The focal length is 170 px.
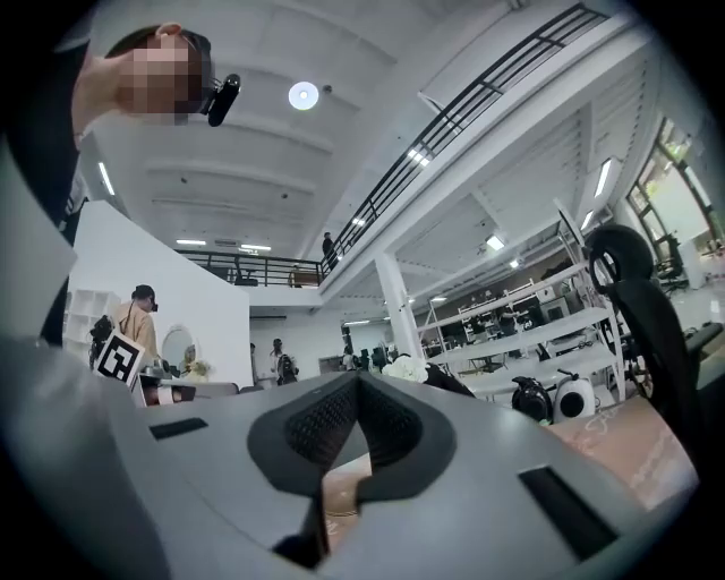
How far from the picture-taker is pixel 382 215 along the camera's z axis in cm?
234.5

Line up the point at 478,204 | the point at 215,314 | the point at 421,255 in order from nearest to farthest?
the point at 215,314, the point at 478,204, the point at 421,255

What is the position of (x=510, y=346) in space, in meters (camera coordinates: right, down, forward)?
(1.364, 0.532, 1.225)

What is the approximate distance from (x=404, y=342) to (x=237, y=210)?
6826 mm

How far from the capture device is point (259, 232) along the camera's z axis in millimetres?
6414

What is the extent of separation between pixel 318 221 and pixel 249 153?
2.948 m

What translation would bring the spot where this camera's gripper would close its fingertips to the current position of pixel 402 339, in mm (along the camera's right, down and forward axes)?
(539, 603, 1992)

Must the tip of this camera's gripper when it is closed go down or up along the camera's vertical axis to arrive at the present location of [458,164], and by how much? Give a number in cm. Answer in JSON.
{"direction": "up", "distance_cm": 135.9}

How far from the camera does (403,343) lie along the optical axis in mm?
2078

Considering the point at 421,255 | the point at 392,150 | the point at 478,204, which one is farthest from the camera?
the point at 392,150

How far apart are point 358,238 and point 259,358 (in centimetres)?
399.8

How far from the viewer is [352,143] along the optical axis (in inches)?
137.94

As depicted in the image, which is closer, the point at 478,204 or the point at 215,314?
the point at 215,314

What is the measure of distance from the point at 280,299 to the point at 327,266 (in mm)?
1597

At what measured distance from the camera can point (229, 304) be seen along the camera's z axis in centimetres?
195.8

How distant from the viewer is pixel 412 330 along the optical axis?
84.02 inches

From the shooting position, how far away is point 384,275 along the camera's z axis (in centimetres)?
243.0

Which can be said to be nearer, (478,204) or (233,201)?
(478,204)

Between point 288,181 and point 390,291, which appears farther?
point 288,181

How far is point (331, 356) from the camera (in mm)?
5030

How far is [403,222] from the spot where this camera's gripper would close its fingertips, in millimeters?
2281

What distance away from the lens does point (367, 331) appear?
6042 mm

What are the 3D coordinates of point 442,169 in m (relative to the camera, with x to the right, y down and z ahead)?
(0.891, -1.300, 1.550)

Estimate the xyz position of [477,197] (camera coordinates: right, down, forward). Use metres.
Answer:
(1.437, -1.115, 1.728)

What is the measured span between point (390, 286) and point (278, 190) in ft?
16.991

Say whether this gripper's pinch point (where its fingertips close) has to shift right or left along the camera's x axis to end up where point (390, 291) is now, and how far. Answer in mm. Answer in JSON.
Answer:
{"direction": "right", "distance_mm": 408}

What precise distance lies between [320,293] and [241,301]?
2436mm
